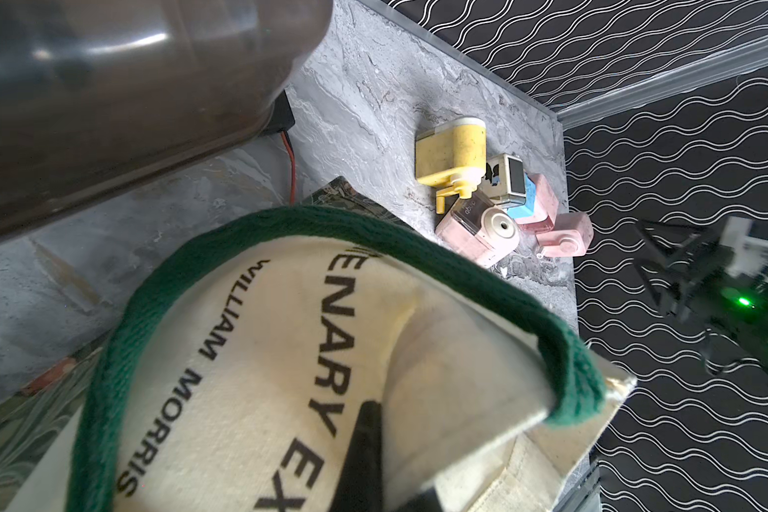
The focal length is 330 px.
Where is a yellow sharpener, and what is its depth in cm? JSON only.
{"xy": [451, 146], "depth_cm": 39.0}
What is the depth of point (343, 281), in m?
0.114
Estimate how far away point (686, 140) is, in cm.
63.7
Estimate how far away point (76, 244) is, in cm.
21.0
